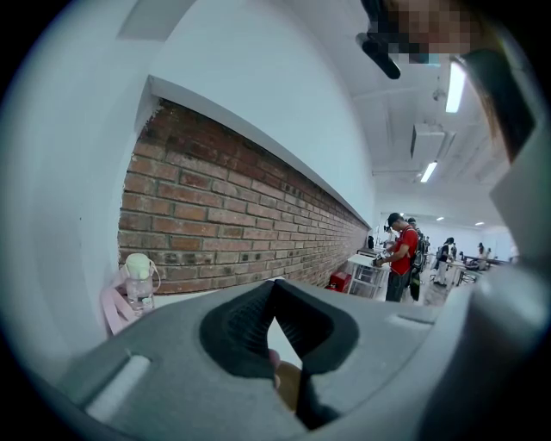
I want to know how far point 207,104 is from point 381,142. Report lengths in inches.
Approximately 134.6 inches
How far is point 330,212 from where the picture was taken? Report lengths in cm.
Approximately 127.6 centimetres
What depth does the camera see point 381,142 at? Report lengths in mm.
Approximately 2132 millimetres
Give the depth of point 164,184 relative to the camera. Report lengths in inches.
Approximately 13.6 inches
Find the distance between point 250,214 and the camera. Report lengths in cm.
Approximately 60.6 centimetres
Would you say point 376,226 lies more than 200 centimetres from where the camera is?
Yep
